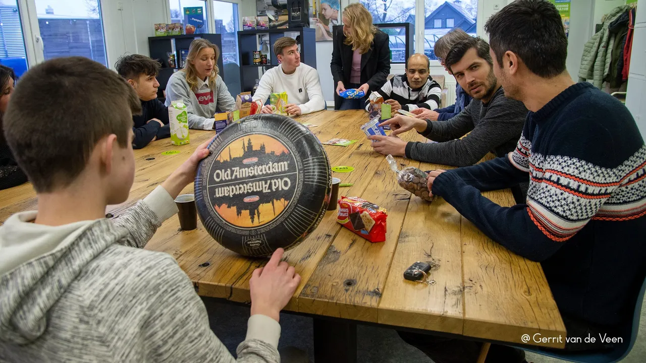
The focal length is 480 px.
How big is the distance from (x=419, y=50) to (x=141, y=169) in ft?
19.3

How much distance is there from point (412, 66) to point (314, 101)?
35.0 inches

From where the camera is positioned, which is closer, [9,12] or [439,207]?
[439,207]

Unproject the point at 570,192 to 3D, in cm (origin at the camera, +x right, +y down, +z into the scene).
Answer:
(58, 3, 113)

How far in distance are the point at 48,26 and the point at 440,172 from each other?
199 inches

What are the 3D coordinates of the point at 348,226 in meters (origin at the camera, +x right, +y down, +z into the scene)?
(0.08, 0.13, 1.43)

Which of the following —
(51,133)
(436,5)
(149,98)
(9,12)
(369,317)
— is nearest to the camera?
(51,133)

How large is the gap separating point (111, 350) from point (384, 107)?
2769 millimetres

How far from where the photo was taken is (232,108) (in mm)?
4059

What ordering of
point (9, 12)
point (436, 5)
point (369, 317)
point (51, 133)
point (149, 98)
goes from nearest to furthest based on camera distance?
point (51, 133), point (369, 317), point (149, 98), point (9, 12), point (436, 5)

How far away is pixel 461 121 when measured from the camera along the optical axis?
2.62 metres

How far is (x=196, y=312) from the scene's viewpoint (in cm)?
80

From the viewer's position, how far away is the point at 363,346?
2211 millimetres

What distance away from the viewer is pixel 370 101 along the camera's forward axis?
3.54 m

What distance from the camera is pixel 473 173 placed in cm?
176

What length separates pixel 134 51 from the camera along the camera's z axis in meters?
6.18

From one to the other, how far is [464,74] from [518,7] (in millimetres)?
881

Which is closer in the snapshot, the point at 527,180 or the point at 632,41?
the point at 527,180

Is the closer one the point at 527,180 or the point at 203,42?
the point at 527,180

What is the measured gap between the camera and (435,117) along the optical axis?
3541 millimetres

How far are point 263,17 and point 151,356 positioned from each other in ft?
21.7

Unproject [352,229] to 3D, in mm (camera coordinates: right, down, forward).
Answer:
(85, 140, 1416)

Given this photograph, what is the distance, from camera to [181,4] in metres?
7.01
